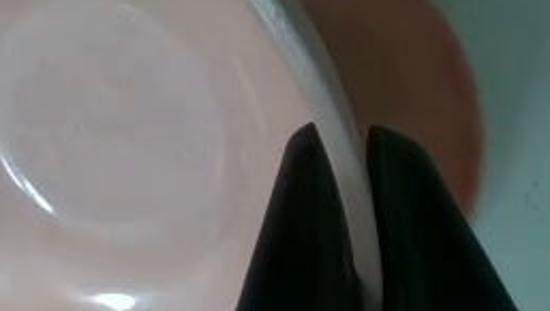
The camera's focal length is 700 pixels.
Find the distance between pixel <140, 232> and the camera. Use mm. 167 mm
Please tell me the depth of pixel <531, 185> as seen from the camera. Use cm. 20.7 cm
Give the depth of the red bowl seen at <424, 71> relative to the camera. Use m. 0.231 m
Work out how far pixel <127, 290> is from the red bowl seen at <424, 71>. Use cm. 12.1 cm
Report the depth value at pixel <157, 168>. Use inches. 6.3 in
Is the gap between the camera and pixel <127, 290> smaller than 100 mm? Nope
